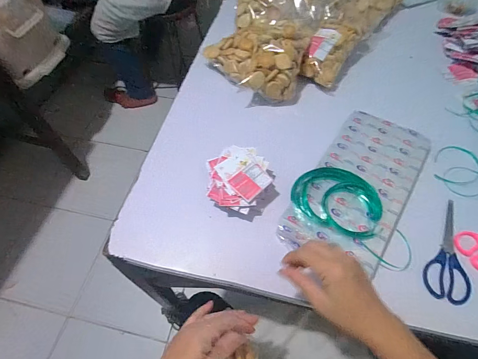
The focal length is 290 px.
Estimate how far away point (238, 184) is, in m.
0.490
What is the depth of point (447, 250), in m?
0.455
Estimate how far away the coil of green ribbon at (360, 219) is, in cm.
48.0
